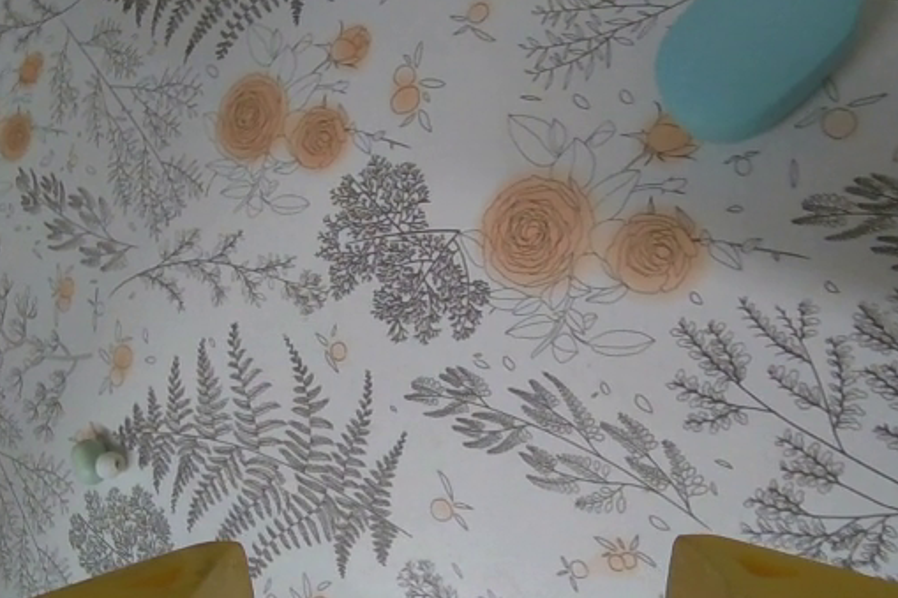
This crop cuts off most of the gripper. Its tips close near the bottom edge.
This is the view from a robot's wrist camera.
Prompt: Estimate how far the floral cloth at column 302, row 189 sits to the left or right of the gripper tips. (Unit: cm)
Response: 6.2 centimeters to the left.

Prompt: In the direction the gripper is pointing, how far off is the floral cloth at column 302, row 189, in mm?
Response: 214 millimeters.

